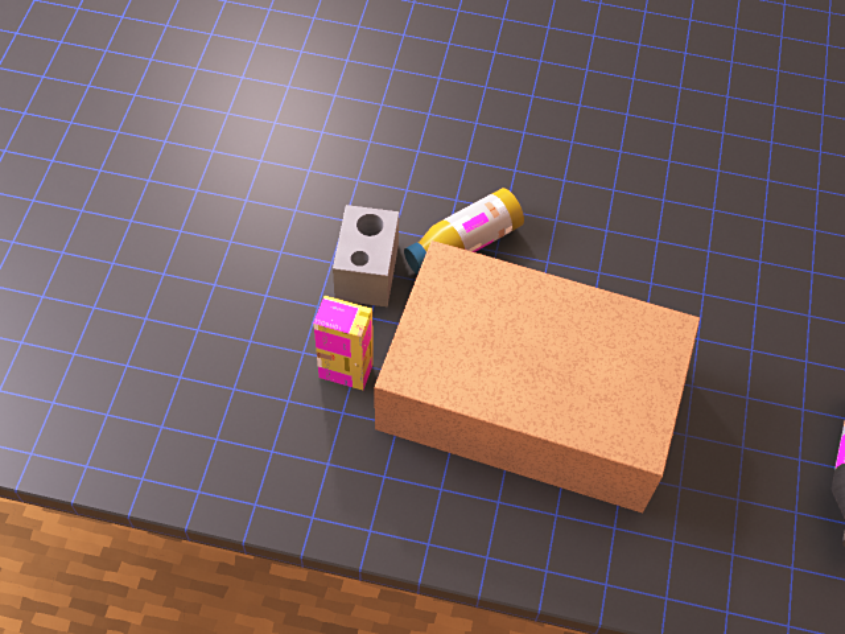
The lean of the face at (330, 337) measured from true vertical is 0 deg.
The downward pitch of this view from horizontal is 60 deg.
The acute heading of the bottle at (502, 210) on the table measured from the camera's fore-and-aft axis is 53 deg.
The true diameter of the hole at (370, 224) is 3 cm.
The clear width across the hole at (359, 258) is 2 cm.
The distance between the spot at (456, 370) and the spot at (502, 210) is 22 cm.
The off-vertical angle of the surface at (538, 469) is 0 deg.
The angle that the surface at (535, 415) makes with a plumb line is 90 deg.
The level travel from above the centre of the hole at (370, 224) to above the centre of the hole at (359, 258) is 4 cm.
